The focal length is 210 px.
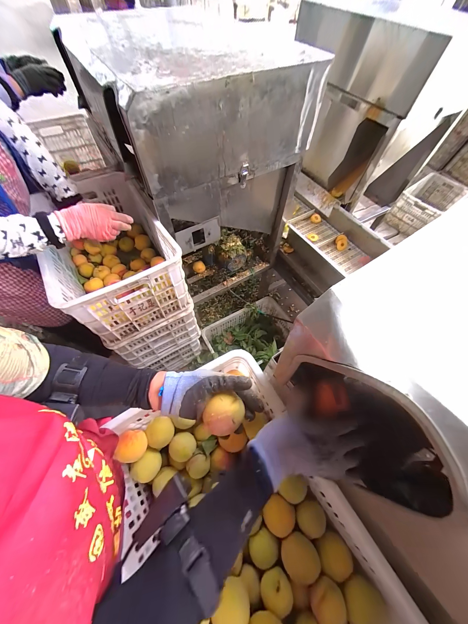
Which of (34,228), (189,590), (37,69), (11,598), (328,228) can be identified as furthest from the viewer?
(328,228)

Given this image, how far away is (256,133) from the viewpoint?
0.65m

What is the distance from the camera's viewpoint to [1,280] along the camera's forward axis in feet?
2.04

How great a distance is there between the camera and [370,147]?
3.917 ft

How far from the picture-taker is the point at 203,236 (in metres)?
0.90

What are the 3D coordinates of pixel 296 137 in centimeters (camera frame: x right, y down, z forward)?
(21.3, -59.6, 72.7)

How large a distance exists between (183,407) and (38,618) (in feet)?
0.66

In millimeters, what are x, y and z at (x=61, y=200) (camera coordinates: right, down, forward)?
(-575, -371, 709)

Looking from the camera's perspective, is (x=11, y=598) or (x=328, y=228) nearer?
(x=11, y=598)

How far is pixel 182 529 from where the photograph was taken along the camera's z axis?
0.811 ft

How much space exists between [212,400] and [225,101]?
2.233 feet

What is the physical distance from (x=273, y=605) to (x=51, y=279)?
0.82 meters

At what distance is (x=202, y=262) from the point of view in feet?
4.18

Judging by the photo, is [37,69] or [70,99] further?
[70,99]

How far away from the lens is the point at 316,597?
1.205ft

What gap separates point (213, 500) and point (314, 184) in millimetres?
1677

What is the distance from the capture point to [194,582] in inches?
8.45

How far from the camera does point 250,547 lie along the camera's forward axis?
1.357ft

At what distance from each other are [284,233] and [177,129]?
0.87 metres

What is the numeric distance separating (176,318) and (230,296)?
36.61 inches

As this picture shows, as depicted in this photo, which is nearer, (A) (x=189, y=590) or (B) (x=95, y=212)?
(A) (x=189, y=590)

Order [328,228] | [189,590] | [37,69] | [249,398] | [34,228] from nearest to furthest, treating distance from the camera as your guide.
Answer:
[189,590], [249,398], [34,228], [37,69], [328,228]

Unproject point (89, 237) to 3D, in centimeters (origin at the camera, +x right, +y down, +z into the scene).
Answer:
(-36.6, -18.9, 54.0)
